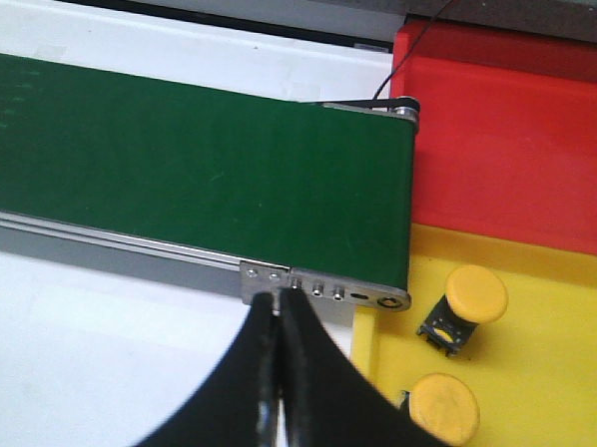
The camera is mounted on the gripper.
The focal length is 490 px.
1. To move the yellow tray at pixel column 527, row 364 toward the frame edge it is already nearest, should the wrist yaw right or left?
left
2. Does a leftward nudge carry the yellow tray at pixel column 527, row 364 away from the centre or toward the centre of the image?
toward the centre
